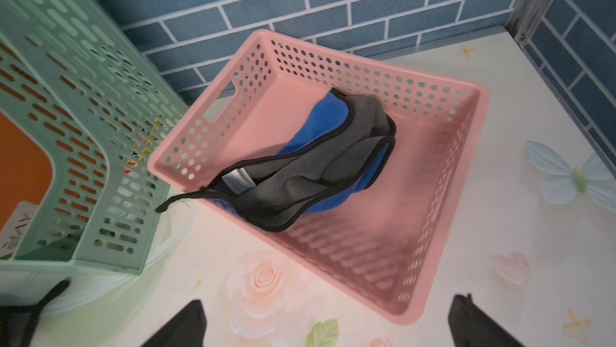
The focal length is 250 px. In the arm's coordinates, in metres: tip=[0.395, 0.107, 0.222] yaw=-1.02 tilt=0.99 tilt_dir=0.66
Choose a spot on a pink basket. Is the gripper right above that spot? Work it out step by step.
Pink basket: at (483, 97)
Where the gripper would land: (353, 313)
Error right in the image: about 0.162 m
Error up in the image: about 0.199 m
Image right, in the arm's axes = (cos(yaw), sin(yaw)) = (cos(-1.02), sin(-1.02)) = (0.523, -0.852)
Image up, in the arm's axes = (-sin(yaw), cos(yaw)) = (0.852, 0.523)
Move = error right * image right + error up * image up = 0.162 * (0.523, -0.852) + 0.199 * (0.852, 0.523) = (0.254, -0.034) m
Target = tip + move = (0.395, 0.107) + (0.254, -0.034) = (0.649, 0.073) m
Distance to move = sqrt(0.254^2 + (-0.034)^2) = 0.256 m
Lined up (within 0.02 m)? 0.256 >= 0.02, so no
